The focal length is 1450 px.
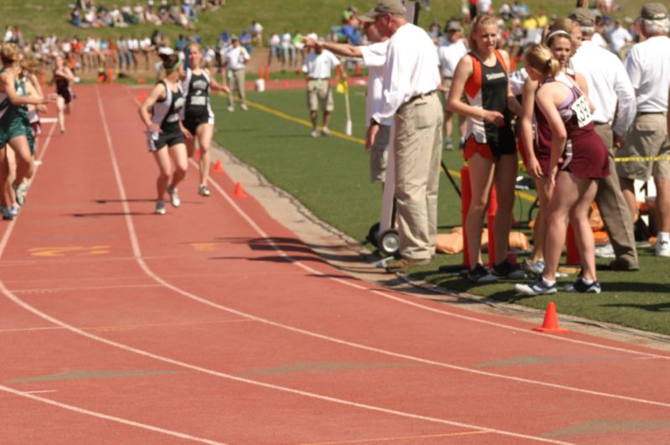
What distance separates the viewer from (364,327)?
1015 centimetres

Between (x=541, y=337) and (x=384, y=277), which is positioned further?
(x=384, y=277)

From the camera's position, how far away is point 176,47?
61938 millimetres

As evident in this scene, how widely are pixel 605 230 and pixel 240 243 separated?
4.11 meters

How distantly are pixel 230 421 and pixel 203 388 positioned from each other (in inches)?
35.3

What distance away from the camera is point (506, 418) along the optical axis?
7.23 meters

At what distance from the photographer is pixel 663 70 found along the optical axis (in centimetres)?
1278

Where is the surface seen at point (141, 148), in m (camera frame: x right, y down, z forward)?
(-3.89, -1.48, 29.12)

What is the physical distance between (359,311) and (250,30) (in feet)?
209

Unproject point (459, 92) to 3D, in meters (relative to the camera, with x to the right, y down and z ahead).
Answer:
(0.98, -1.02, 11.38)

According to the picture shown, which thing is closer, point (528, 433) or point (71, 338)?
point (528, 433)

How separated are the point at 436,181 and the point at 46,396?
5.66 metres

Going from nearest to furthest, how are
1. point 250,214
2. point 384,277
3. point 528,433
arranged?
point 528,433
point 384,277
point 250,214

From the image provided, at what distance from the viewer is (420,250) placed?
12703mm

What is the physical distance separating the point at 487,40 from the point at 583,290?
2.07 m

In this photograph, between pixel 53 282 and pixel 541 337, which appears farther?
pixel 53 282

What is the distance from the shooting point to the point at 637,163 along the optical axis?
1298 centimetres

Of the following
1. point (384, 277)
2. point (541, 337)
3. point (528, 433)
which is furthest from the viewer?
point (384, 277)

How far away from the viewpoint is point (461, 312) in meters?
10.8

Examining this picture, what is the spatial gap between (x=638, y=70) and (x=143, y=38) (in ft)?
194

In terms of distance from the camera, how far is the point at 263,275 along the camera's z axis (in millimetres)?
12906

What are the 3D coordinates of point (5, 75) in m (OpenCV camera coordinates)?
(-3.90, -1.73, 17.14)

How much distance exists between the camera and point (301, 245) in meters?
14.9
